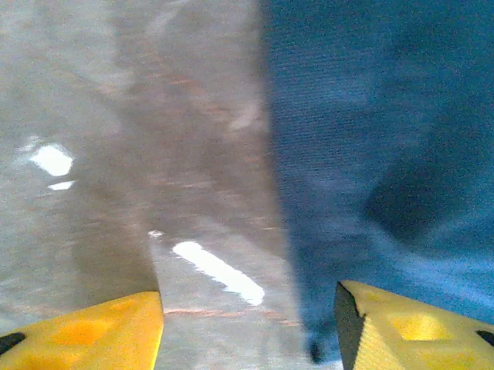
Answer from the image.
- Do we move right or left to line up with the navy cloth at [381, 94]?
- Right
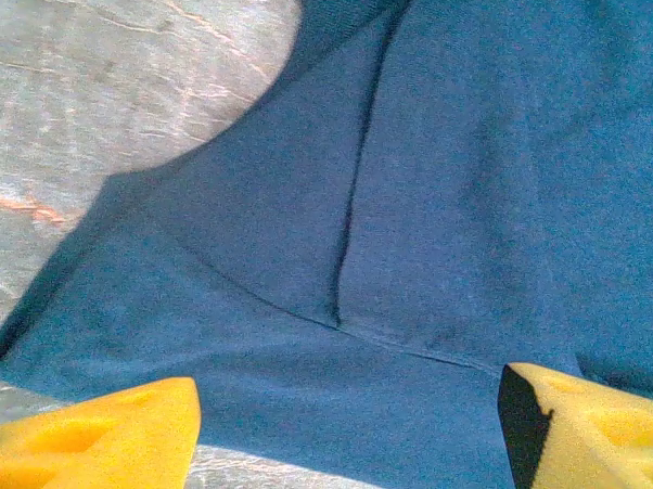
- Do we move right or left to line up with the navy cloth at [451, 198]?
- Right
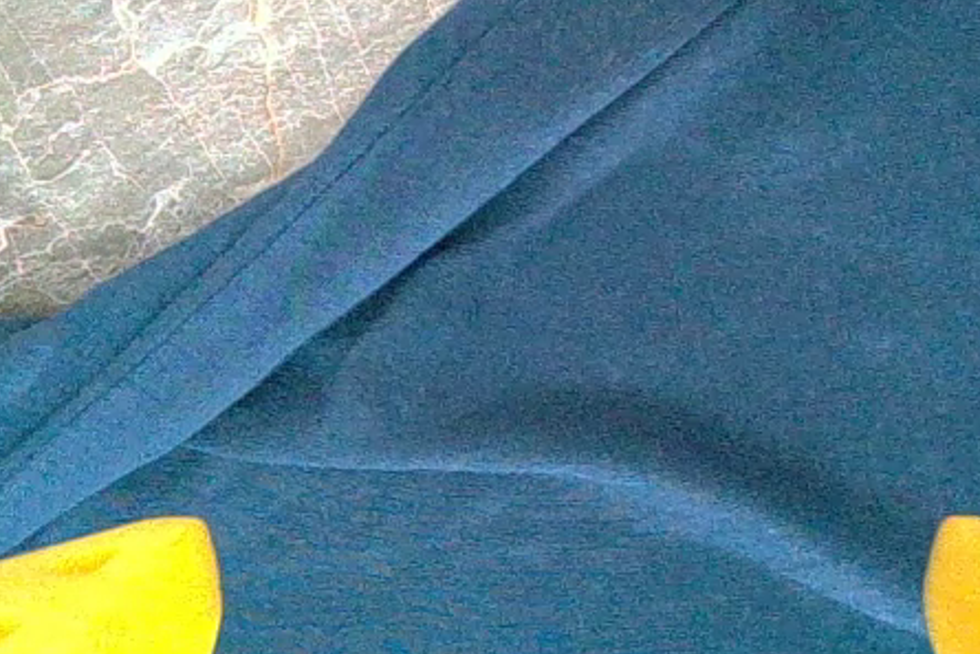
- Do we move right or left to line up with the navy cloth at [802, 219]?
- Right
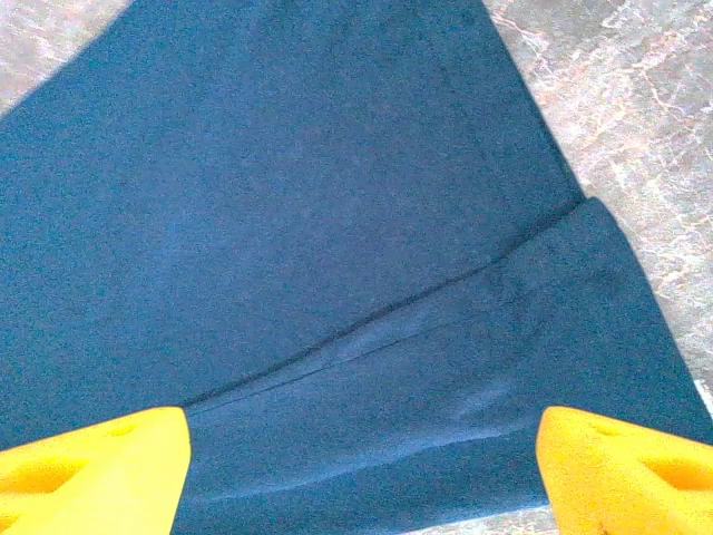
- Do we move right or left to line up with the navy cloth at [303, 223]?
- Left
